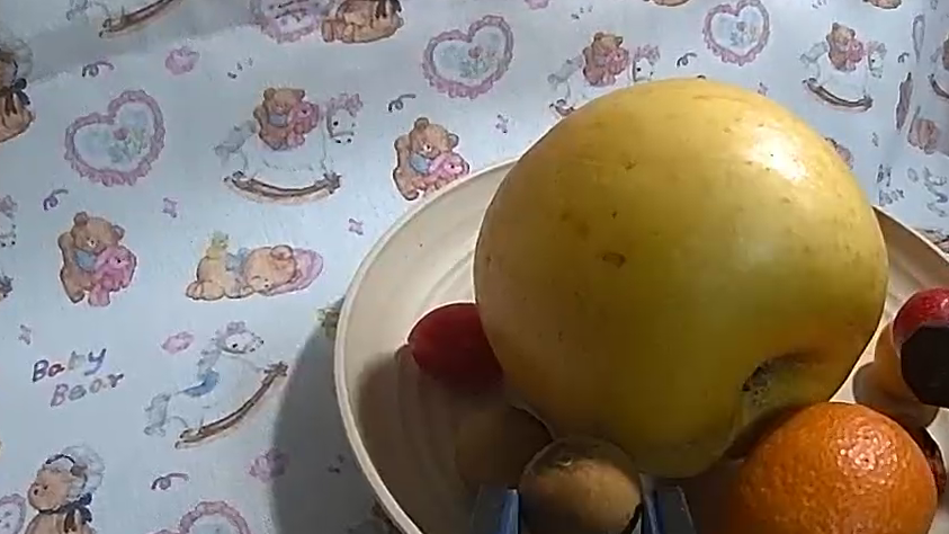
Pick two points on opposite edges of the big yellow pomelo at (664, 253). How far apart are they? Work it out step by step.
Actual size ≈ 7.1 cm
Edges: (577, 110), (767, 423)
Apparent size = √((767 - 577)² + (423 - 110)²) = 366 px
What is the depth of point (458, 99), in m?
0.252
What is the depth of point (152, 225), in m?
0.209
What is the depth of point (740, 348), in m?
0.115
